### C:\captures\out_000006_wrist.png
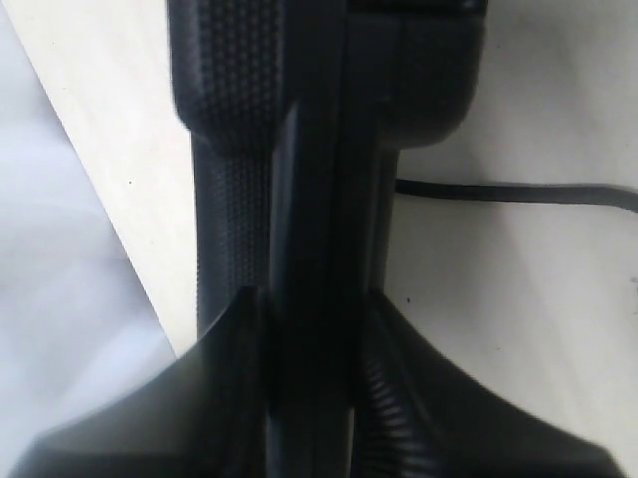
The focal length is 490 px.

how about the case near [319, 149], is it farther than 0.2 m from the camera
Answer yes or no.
No.

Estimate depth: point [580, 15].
0.152 m.

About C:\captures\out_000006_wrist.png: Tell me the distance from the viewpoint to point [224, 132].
0.099 m.

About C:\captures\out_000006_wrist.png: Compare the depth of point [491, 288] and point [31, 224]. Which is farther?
Point [31, 224].

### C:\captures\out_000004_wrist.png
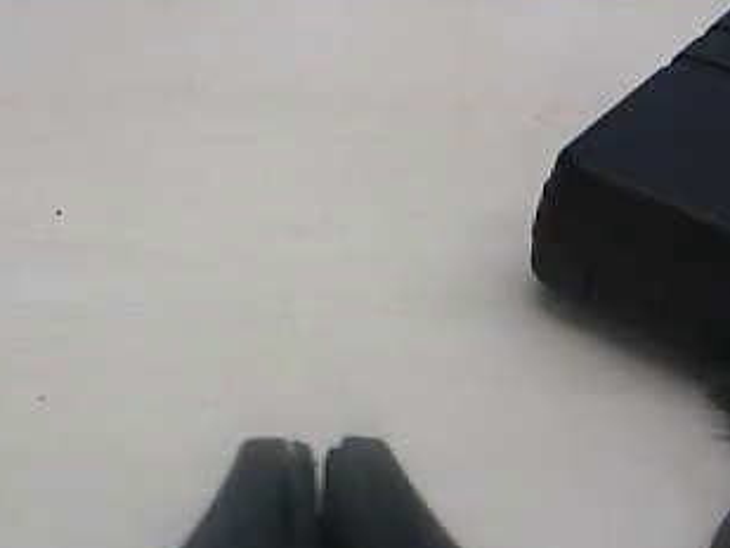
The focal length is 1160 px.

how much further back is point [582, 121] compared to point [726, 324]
0.175 m.

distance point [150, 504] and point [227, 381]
0.057 m.

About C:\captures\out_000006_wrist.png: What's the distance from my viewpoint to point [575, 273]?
0.178 m.

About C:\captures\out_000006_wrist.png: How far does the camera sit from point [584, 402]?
0.191 m.

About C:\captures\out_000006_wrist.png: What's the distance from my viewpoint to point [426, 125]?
0.101 m.

